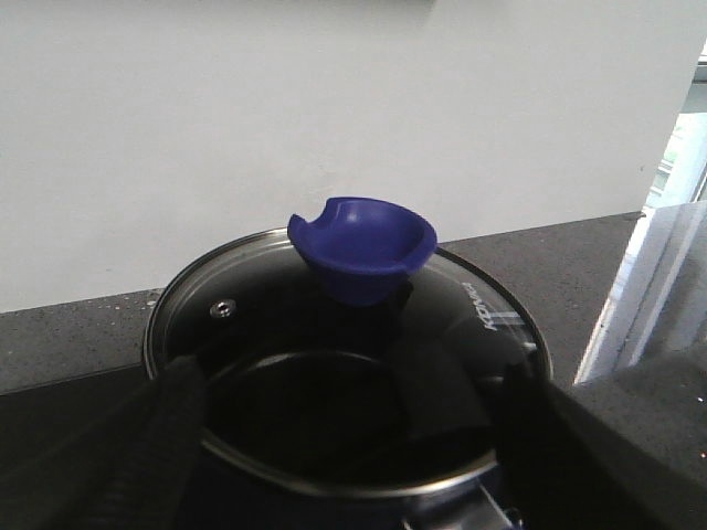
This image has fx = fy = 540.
Find the distance between the spot at pixel column 31, row 170 and the spot at pixel column 455, row 449. Report lengths in centimeters.
Around 35.7 cm.

From this vantage point, how far off is the spot at pixel column 557, row 407? Report lengths in centimeters.
Looks like 9.3 cm.

Report the depth value at the spot at pixel column 455, row 449. Report lengths in centimeters.
Estimated at 18.1 cm.

I need the actual distance from the spot at pixel column 19, row 138 to the spot at pixel column 11, row 402, not the on-screen one. Report lengths in centimeters.
That's roughly 17.8 cm.

What's the camera depth reading for the spot at pixel column 31, row 170? Report lengths in centimeters.
Around 39.1 cm.

Where along the depth axis is the spot at pixel column 158, row 321, counting from the camera? Report lengths in centimeters.
I'd say 22.5 cm.

